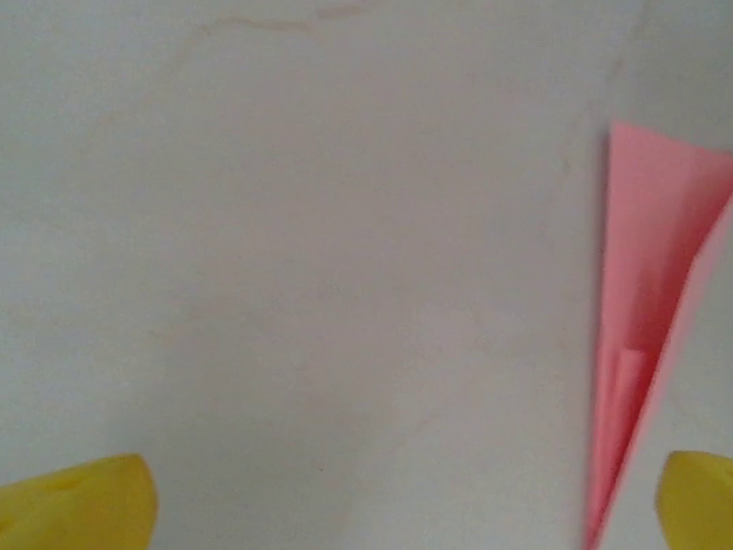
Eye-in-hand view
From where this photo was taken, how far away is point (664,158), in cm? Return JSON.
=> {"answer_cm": 25.4}
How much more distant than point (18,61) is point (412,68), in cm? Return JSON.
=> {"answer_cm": 3.9}
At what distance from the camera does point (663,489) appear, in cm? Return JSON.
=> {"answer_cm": 9.0}
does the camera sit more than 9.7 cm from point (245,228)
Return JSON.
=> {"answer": true}
